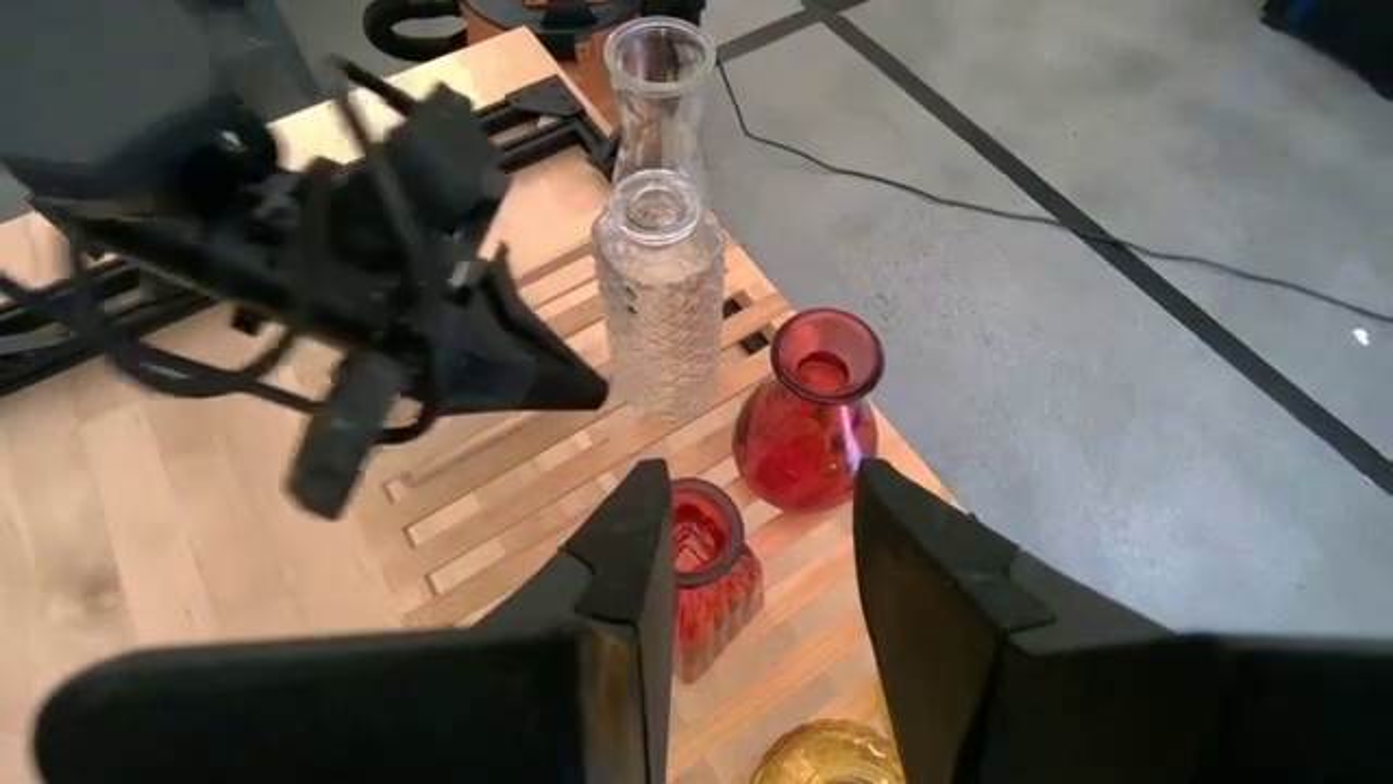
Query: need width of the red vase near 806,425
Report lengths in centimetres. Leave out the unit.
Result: 5.5
